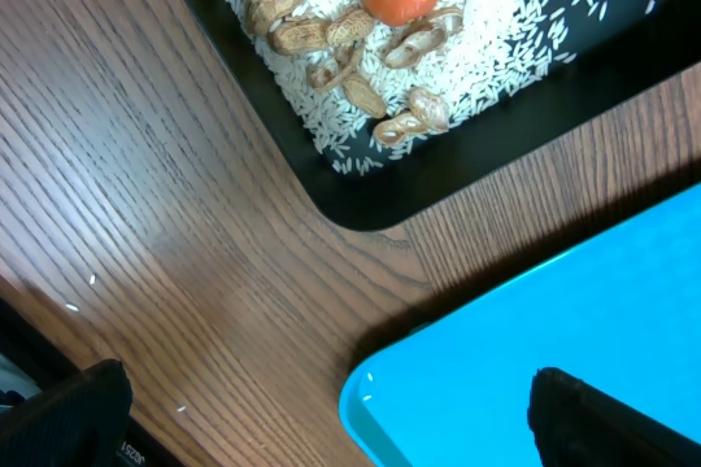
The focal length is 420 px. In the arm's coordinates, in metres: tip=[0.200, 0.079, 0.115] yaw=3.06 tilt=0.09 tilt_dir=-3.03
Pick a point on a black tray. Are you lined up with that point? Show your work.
Black tray: at (636, 49)
Spot straight below the gripper: (307, 197)
Error right in the picture ≈ 0.135 m
Error up in the picture ≈ 0.069 m
Picture right, in the arm's axes = (cos(yaw), sin(yaw)) = (cos(3.06), sin(3.06)) = (-0.997, 0.082)
Picture up, in the arm's axes = (-sin(yaw), cos(yaw)) = (-0.082, -0.997)
Move = error right · picture right + error up · picture up = 0.135 · (-0.997, 0.082) + 0.069 · (-0.082, -0.997) = (-0.140, -0.058) m
Target = tip + move = (0.200, 0.079) + (-0.140, -0.058) = (0.060, 0.021) m
Distance to move = √((-0.140)² + (-0.058)²) = 0.152 m
Lined up (within 0.02 m)? 0.152 ≥ 0.02, so no
